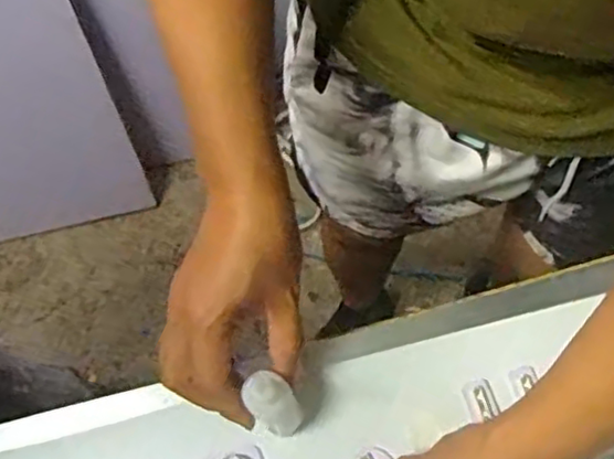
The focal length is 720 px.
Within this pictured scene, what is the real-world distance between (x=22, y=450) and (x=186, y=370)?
15.1cm

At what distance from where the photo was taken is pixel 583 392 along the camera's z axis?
32.2 cm

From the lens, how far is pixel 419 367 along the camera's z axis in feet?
1.650

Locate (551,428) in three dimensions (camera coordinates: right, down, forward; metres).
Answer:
(0.118, 0.096, 0.330)

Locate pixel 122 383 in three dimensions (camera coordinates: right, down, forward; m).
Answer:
(-0.316, 0.271, 1.268)

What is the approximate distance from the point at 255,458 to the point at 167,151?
987mm

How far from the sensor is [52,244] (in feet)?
4.546

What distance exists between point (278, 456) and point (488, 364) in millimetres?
161

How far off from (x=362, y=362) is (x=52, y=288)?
3.188ft

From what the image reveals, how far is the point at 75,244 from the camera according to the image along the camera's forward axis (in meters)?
1.376

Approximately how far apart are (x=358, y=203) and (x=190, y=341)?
0.932 feet

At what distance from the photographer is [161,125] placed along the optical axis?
1.375 metres

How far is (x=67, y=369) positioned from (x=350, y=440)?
0.904 meters

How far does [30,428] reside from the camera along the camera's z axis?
0.514 m

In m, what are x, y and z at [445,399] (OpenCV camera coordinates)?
(0.098, 0.121, 0.492)

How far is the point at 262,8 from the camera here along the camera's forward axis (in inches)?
16.81

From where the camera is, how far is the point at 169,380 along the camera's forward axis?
0.461 meters

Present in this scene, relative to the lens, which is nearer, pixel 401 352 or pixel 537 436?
pixel 537 436

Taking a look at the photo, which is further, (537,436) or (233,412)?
(233,412)

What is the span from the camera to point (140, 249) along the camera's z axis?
136.9 centimetres
